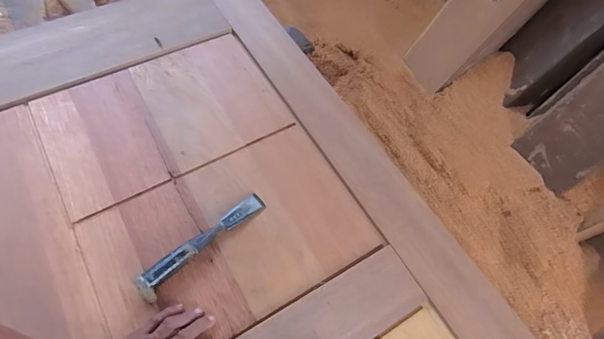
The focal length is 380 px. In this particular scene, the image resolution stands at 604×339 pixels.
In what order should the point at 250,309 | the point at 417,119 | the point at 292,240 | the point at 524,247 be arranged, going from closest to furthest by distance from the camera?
the point at 250,309 < the point at 292,240 < the point at 524,247 < the point at 417,119

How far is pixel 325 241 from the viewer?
64.5 cm

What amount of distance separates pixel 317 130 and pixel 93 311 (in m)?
0.49

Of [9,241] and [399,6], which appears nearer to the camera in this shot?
[9,241]

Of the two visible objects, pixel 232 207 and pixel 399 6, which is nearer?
pixel 232 207

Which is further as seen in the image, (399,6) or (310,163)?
(399,6)

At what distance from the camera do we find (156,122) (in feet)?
2.41

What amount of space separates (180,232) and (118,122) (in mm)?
263

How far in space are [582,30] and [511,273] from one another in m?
0.45

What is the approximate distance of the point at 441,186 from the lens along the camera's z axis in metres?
0.76

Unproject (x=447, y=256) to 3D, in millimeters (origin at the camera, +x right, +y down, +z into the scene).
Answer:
(247, 148, 638)

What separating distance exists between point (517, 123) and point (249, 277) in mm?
575

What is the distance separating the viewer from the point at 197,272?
2.001ft

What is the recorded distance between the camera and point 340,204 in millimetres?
687

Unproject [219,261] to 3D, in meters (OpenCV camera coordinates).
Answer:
(-0.135, 0.151, 0.621)

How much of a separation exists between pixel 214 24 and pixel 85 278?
593 mm

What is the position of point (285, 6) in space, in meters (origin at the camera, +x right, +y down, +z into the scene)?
(-0.049, -0.483, 1.117)

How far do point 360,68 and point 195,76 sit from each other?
0.39 metres

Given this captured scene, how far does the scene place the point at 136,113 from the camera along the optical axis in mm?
741

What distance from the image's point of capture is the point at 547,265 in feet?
2.34

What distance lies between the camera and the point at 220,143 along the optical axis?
2.370 ft

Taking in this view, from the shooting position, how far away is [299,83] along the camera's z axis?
81.6 cm

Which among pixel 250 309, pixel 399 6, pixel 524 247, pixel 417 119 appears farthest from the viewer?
pixel 399 6
